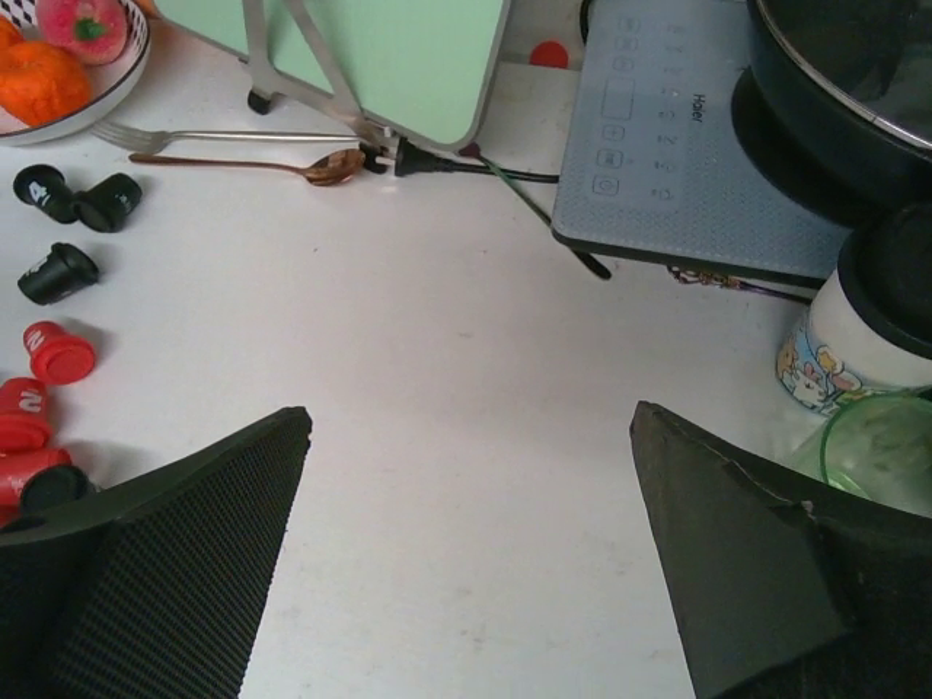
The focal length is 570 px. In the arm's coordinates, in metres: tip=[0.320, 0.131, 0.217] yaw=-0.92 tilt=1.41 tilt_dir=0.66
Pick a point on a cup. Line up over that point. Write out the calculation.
Cup: pixel (66, 270)
Where the gripper would land: (479, 565)
Gap right in the image ≈ -0.290 m
Gap up in the image ≈ 0.192 m
Image right, in the arm's axes = (cos(yaw), sin(yaw)) = (cos(-0.92), sin(-0.92)) = (0.606, -0.796)
Image up, in the arm's axes = (-sin(yaw), cos(yaw)) = (0.796, 0.606)
Move = gap right * image right + gap up * image up = -0.290 * (0.606, -0.796) + 0.192 * (0.796, 0.606) = (-0.023, 0.347) m
New position = tip + move = (0.320, 0.131) + (-0.023, 0.347) = (0.297, 0.478) m
Length of the move = sqrt((-0.023)^2 + 0.347^2) = 0.348 m
Lined up already (within 0.02 m)? 0.348 >= 0.02, so no
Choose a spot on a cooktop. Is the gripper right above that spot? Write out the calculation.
Cooktop: pixel (661, 185)
Where the gripper would land: (479, 565)
Gap right in the image ≈ 0.128 m
Gap up in the image ≈ 0.238 m
Image right, in the arm's axes = (cos(yaw), sin(yaw)) = (cos(-0.92), sin(-0.92)) = (0.606, -0.796)
Image up, in the arm's axes = (-sin(yaw), cos(yaw)) = (0.796, 0.606)
Move = gap right * image right + gap up * image up = 0.128 * (0.606, -0.796) + 0.238 * (0.796, 0.606) = (0.267, 0.042) m
New position = tip + move = (0.320, 0.131) + (0.267, 0.042) = (0.587, 0.173) m
Length of the move = sqrt(0.267^2 + 0.042^2) = 0.270 m
Lined up (within 0.02 m)? 0.270 >= 0.02, so no
